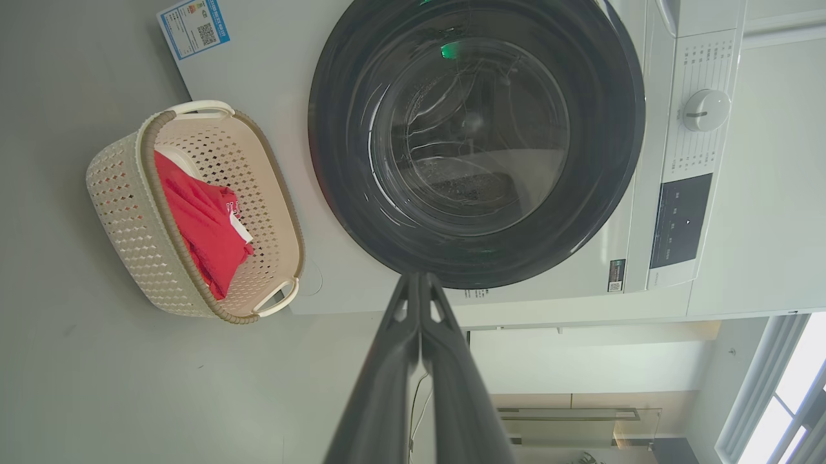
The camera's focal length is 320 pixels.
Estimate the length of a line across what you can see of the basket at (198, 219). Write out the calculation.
True size ≈ 23.8 cm
Edge pixels: (119, 256), (284, 181)
Size in the image = √((284 - 119)² + (256 - 181)²) = 181 px
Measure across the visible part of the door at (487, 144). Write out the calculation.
True size ≈ 47.4 cm
Edge pixels: (309, 144), (641, 144)
Size in the image = 641 - 309 = 332 px
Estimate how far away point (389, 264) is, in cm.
55.5
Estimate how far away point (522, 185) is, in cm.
51.5
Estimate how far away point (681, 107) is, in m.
0.40
